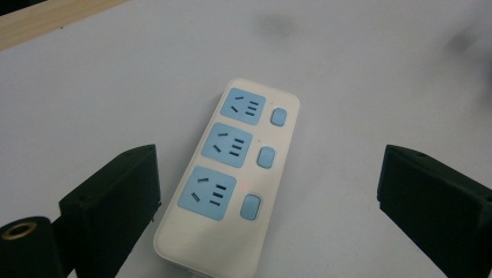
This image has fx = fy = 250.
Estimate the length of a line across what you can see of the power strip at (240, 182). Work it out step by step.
Physical size ≈ 6.9 cm
Edge pixels: (189, 166), (275, 193)
Size in pixels = √((275 − 189)² + (193 − 166)²) = 90 px
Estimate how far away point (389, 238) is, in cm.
21.0
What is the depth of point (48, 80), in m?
0.255
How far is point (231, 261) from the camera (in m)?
0.163
